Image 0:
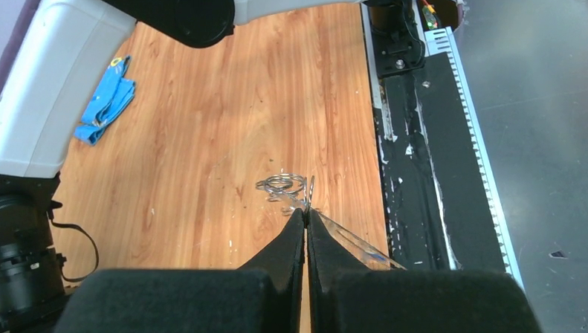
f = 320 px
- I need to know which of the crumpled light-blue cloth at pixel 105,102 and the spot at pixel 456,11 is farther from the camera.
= crumpled light-blue cloth at pixel 105,102
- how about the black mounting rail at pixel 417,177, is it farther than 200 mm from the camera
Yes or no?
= Yes
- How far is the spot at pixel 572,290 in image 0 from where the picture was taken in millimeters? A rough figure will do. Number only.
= 306
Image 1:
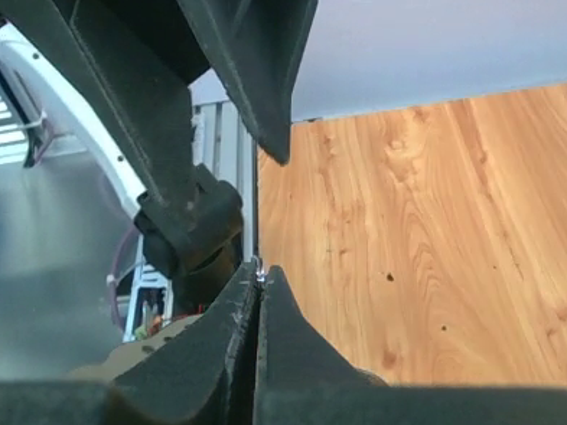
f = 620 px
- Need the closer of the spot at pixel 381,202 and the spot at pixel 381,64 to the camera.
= spot at pixel 381,202
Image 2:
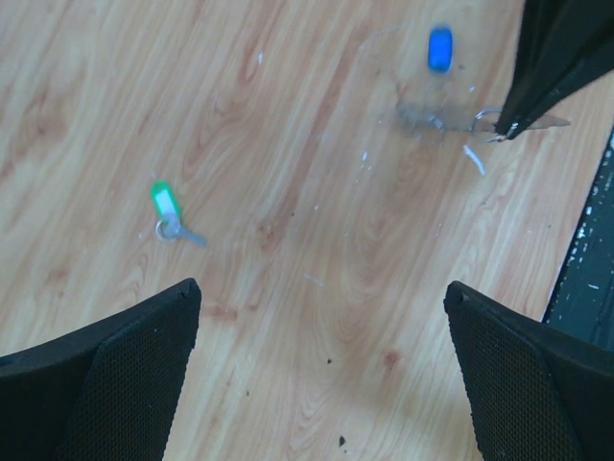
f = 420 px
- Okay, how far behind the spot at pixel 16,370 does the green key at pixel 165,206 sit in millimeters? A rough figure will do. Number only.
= 355
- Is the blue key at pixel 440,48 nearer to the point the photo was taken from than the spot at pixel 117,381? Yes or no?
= No
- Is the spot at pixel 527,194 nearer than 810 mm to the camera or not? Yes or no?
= Yes
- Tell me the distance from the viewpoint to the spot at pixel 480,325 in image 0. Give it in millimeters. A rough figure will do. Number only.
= 30
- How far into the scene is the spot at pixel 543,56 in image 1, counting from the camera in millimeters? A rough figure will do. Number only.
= 805
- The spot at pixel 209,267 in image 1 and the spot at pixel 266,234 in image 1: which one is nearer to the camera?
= spot at pixel 209,267 in image 1
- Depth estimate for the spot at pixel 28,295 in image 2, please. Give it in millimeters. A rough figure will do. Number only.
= 440
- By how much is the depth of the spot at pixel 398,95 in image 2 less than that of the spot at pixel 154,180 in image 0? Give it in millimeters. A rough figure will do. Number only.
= 121
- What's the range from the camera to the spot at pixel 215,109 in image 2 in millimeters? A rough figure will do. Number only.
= 438
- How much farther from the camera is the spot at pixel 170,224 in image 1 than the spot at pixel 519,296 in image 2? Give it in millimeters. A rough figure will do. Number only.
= 123
